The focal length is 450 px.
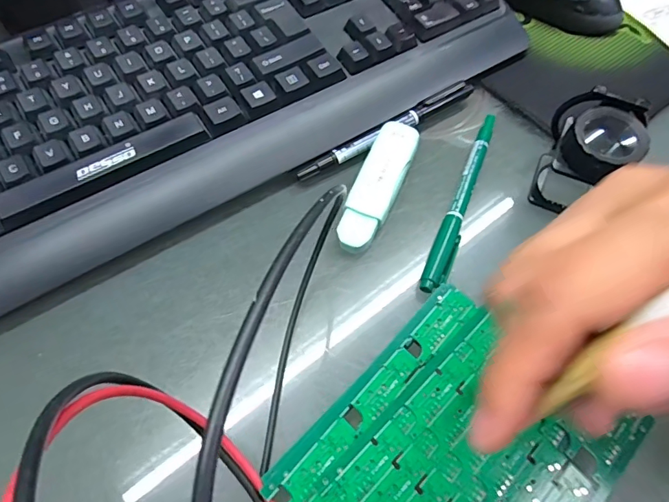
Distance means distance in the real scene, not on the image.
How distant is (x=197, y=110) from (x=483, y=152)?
0.178 m

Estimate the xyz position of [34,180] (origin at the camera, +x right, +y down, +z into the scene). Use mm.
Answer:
(-156, -37, 232)

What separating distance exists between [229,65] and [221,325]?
0.161m

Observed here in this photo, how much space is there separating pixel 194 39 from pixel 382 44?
121 millimetres

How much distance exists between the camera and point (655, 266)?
0.102 meters

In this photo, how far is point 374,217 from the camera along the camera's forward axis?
25.2 cm

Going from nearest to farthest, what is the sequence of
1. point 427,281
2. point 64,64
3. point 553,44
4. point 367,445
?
point 367,445 → point 427,281 → point 64,64 → point 553,44

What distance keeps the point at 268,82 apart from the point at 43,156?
0.132 meters

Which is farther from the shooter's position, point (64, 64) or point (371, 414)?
point (64, 64)

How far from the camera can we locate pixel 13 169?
0.766ft

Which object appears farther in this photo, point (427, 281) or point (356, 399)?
point (427, 281)

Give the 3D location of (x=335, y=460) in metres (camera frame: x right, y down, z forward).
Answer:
(0.000, 0.089, 0.190)

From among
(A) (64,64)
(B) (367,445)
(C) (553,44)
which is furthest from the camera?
(C) (553,44)

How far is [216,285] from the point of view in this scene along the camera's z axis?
241mm

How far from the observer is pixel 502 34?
33.0 centimetres

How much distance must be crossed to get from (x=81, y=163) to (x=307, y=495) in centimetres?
19.9

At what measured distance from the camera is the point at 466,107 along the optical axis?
318mm

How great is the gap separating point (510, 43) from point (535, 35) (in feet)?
0.162

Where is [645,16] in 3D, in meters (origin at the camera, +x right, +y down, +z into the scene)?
(0.258, -0.195, 0.372)

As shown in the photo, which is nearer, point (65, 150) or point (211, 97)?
point (65, 150)

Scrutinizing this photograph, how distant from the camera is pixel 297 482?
0.185 m

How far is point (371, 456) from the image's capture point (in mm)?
191

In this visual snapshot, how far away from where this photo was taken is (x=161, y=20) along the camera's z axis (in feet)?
0.935
